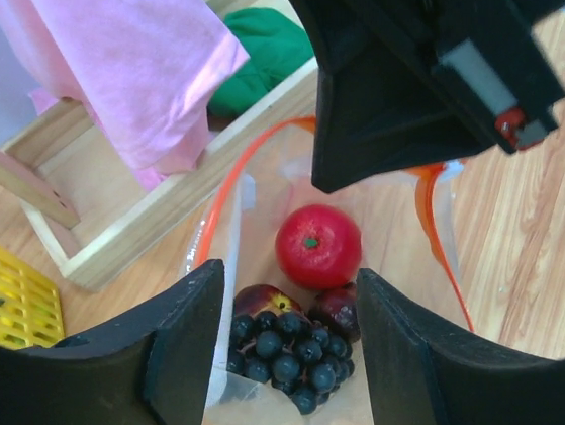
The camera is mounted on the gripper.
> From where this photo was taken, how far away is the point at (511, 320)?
33.0 centimeters, roughly.
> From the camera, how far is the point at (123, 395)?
Its depth is about 6.2 centimeters.
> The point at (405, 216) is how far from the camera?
It's roughly 39.6 centimeters from the lens.
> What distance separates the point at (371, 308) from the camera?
I'd say 11.5 centimeters.
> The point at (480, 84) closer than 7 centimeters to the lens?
no
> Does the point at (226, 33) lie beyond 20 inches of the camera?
no
